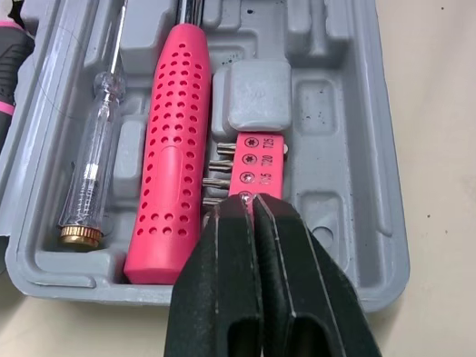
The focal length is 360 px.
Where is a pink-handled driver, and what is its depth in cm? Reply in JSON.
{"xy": [166, 163], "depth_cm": 11.6}
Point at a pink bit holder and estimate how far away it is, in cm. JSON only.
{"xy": [257, 158], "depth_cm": 11.6}
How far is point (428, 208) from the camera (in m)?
0.12
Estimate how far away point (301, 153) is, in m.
0.13
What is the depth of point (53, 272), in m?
0.10
